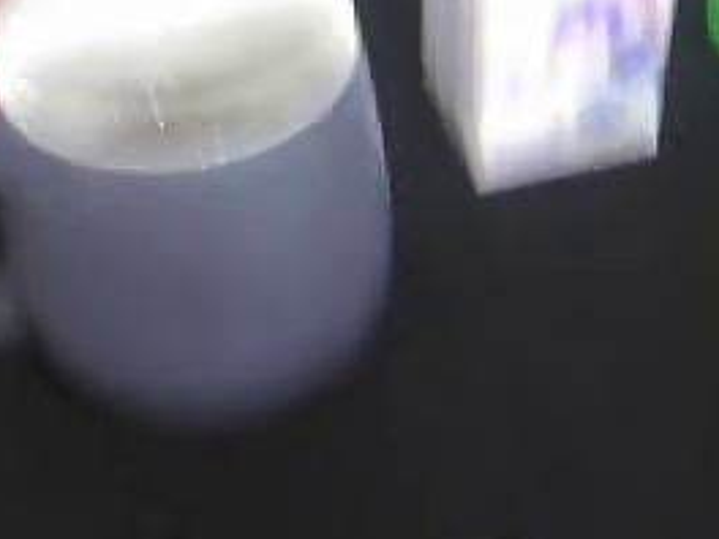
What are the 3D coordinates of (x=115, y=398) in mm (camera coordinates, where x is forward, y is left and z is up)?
(285, 53, -28)

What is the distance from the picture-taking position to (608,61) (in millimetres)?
344

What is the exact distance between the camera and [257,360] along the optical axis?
28.4 cm

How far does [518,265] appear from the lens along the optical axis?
0.309 metres

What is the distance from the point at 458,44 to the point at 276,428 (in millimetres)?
120

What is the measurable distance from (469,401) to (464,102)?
0.094 metres

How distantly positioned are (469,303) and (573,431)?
0.135 ft

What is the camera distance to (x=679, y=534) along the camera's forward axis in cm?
25.9

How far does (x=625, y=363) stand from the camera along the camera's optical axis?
0.944 ft

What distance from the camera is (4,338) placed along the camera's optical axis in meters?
0.299

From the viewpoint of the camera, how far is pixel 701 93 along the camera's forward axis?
354 millimetres

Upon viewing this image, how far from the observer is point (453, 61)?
0.350 metres

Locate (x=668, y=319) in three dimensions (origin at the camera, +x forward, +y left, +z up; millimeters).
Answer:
(296, -67, -11)

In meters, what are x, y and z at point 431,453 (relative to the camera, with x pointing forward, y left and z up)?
(0.272, -0.015, -0.037)

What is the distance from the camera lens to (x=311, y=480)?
268 millimetres
